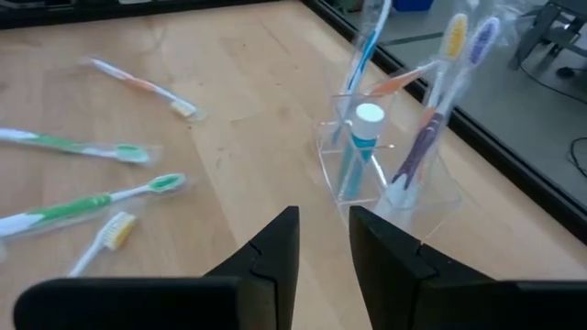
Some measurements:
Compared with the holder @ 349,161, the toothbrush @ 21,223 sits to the left in the photo.
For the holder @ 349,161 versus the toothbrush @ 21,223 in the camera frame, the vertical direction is up.
